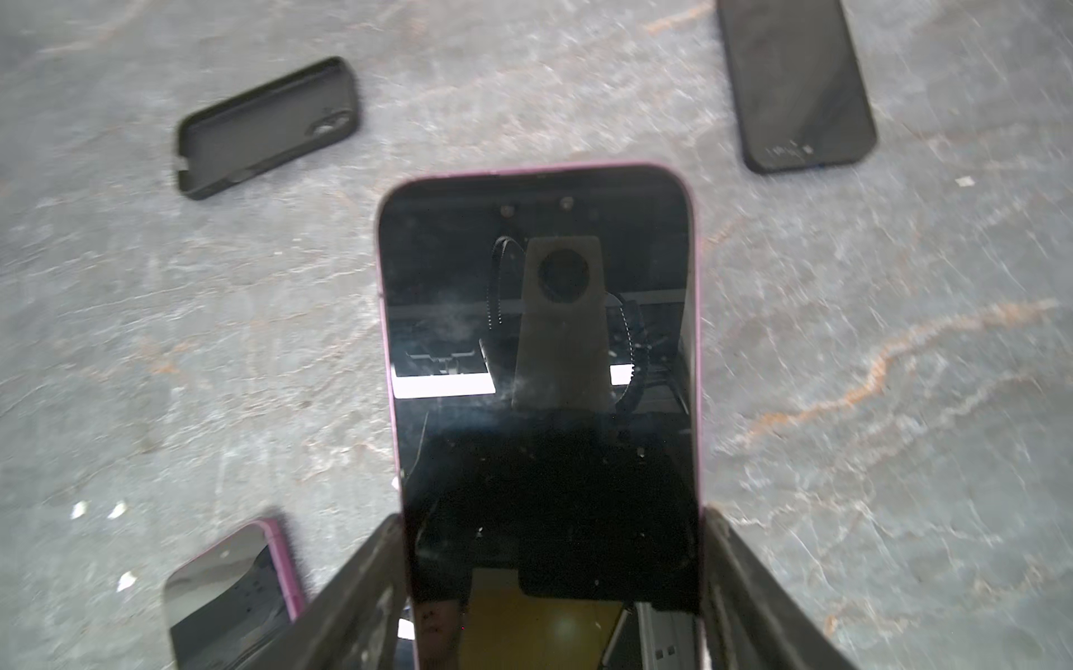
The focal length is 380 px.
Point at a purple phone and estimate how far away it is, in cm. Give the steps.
Pixel: (538, 268)
Opposite edges: (392, 422), (699, 415)
Apparent span = √((699 − 392)² + (422 − 415)²) = 307 px
Physical span ≈ 7.1 cm
Depth = focal length × physical span / apparent span = 380 × 7.1 / 307 = 8.8 cm
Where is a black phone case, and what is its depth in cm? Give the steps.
Pixel: (296, 115)
Opposite edges: (179, 164), (356, 88)
Apparent span = √((356 − 179)² + (164 − 88)²) = 193 px
Physical span ≈ 15.5 cm
Depth = focal length × physical span / apparent span = 380 × 15.5 / 193 = 30.5 cm
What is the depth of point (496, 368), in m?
0.088
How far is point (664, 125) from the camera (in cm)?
25.8
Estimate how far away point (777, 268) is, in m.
0.224
